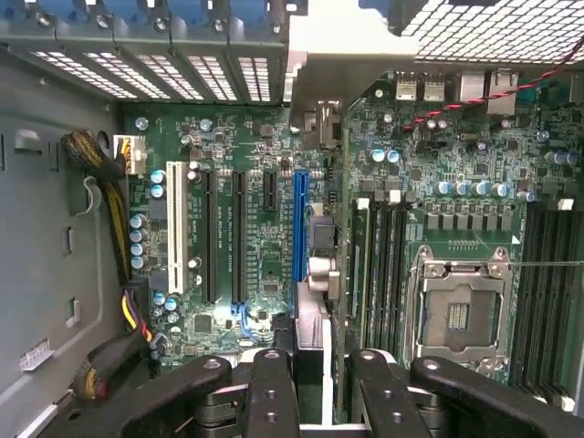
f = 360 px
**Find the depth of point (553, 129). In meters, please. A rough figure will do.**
~0.25 meters

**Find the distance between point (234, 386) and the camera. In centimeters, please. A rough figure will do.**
~10 centimeters

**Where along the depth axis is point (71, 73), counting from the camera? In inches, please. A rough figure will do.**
~6 inches

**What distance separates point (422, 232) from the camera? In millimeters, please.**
~249 millimeters

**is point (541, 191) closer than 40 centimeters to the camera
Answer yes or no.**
yes

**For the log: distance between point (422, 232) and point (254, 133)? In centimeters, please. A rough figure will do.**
~13 centimeters

